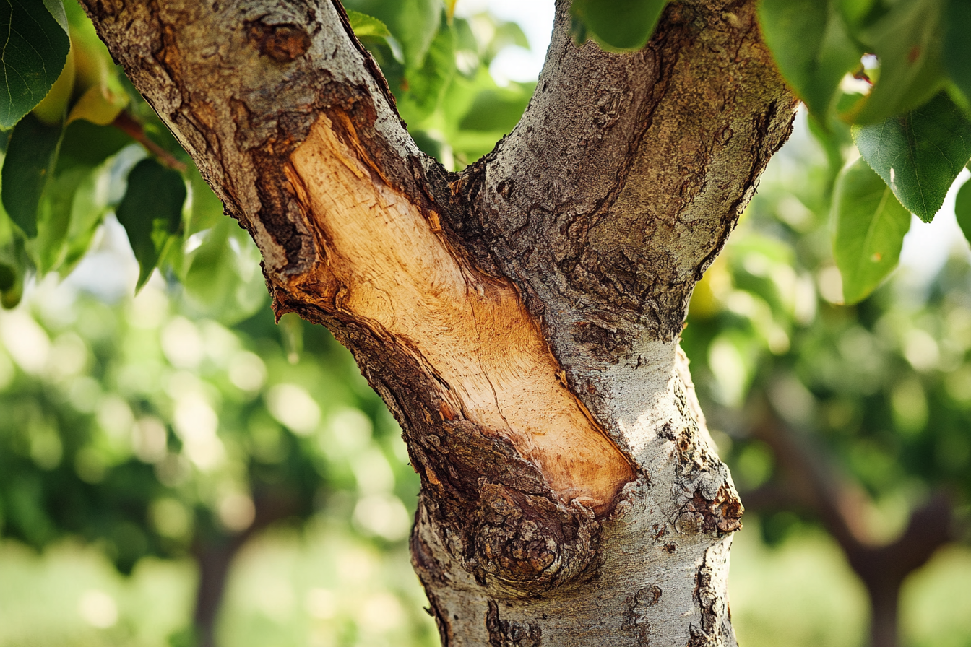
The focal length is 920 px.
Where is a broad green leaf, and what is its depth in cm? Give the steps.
Pixel: (865, 229)
Edges: (861, 157), (865, 297)
Size in the image = √((865 − 861)² + (297 − 157)²) = 140 px
Physical size ≈ 7.4 cm
Depth = focal length × physical size / size in the image = 920 × 7.4 / 140 = 48.6 cm
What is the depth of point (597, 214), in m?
0.39
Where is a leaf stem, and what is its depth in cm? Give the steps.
Pixel: (146, 141)
Edges: (116, 116), (183, 172)
Size in the image = √((183 − 116)² + (172 − 116)²) = 87 px
Physical size ≈ 4.8 cm
Depth = focal length × physical size / size in the image = 920 × 4.8 / 87 = 50.8 cm
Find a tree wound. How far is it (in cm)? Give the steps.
Pixel: (446, 317)
Edges: (294, 152), (612, 503)
Size in the image = √((612 − 294)² + (503 − 152)²) = 474 px
Physical size ≈ 20.0 cm
Depth = focal length × physical size / size in the image = 920 × 20.0 / 474 = 38.8 cm
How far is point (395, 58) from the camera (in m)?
0.52
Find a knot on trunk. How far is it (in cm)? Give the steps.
Pixel: (503, 514)
Edges: (420, 443), (581, 580)
Size in the image = √((581 − 420)² + (580 − 443)²) = 211 px
Physical size ≈ 9.0 cm
Depth = focal length × physical size / size in the image = 920 × 9.0 / 211 = 39.2 cm
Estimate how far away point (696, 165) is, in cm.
37.5
